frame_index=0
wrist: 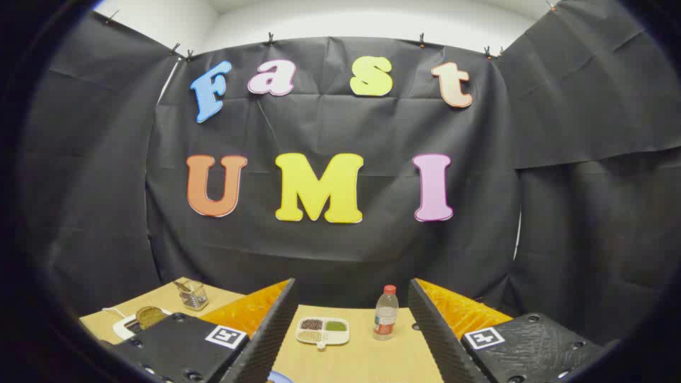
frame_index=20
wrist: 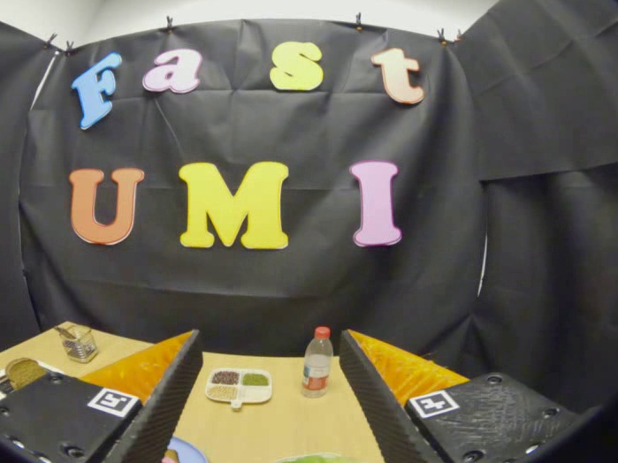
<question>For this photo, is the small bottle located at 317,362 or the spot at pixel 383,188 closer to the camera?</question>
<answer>the small bottle located at 317,362</answer>
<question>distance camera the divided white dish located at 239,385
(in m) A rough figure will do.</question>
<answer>0.59 meters</answer>
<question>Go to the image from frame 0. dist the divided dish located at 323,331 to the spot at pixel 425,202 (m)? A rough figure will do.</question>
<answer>0.67 meters</answer>
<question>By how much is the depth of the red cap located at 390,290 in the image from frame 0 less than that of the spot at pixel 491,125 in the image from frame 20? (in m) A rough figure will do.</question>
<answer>0.26 meters</answer>
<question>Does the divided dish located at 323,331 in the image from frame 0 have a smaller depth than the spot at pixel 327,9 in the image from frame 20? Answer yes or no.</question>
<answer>yes</answer>
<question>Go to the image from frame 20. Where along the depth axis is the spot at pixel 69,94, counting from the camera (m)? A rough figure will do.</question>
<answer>0.73 meters</answer>
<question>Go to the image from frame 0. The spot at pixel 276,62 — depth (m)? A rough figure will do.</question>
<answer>0.93 meters</answer>
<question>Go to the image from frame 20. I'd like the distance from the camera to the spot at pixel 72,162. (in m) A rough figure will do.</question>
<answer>0.77 meters</answer>
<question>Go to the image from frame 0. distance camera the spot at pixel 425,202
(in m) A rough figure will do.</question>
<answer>0.88 meters</answer>
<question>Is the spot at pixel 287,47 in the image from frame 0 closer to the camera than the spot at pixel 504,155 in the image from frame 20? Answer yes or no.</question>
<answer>no</answer>
